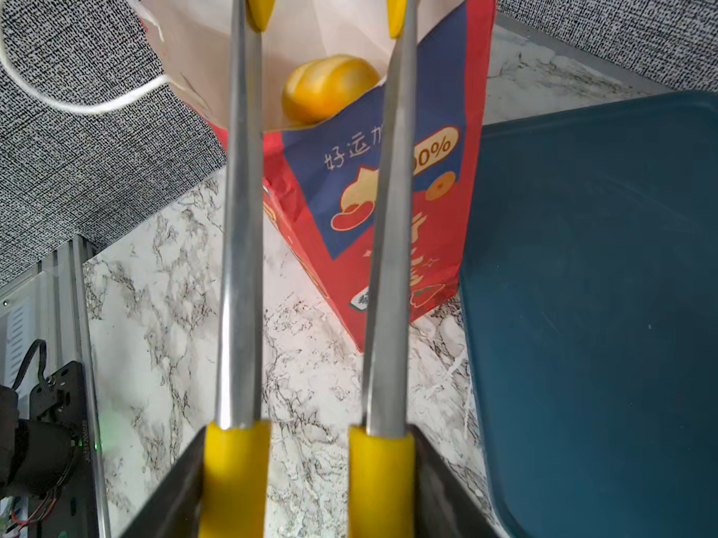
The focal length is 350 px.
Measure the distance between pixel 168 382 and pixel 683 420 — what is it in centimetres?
45.2

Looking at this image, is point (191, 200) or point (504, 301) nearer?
point (504, 301)

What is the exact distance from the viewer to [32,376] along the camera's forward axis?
0.410 metres

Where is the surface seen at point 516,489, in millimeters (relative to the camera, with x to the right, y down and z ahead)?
(113, 151, 289)

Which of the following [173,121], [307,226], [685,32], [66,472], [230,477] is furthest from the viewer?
[173,121]

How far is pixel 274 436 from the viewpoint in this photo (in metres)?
0.337

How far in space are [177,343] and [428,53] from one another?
0.392 meters

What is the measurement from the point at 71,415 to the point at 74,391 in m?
0.026

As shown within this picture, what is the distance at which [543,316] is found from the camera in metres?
0.336

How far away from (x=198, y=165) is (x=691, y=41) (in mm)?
632

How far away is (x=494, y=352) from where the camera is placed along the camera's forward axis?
0.331 metres

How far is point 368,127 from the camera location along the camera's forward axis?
5.88 inches

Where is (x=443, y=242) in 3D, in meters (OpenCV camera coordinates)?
(0.060, -0.019, 0.268)

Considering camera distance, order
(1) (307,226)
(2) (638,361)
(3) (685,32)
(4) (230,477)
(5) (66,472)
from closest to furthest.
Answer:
(4) (230,477), (1) (307,226), (2) (638,361), (5) (66,472), (3) (685,32)

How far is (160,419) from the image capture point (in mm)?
364

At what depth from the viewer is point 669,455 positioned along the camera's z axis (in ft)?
0.928

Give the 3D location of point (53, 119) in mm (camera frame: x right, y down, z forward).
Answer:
(-402, -184, 404)

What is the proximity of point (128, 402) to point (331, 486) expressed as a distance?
0.249 metres

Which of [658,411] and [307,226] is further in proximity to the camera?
[658,411]

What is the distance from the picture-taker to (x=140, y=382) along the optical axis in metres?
0.387

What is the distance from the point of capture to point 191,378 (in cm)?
37.8

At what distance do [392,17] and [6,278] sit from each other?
70.7cm

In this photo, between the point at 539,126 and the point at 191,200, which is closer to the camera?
the point at 539,126
